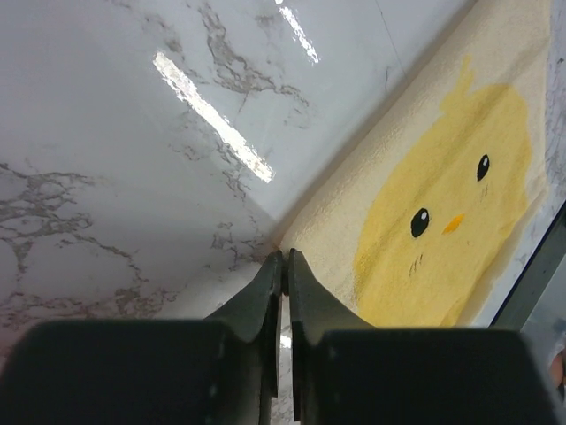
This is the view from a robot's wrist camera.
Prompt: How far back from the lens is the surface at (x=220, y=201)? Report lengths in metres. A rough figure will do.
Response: It's 0.13 m away.

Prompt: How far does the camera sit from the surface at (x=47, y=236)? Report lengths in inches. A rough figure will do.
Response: Depth: 4 in.

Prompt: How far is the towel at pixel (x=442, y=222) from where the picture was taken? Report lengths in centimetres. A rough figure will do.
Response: Somewhere near 24 cm.

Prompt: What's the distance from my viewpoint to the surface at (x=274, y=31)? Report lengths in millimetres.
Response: Depth: 124 mm.

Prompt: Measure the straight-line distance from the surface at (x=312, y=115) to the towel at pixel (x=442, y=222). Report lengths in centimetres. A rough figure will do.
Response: That's roughly 14 cm.

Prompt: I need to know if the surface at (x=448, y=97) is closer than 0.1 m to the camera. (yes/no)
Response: no

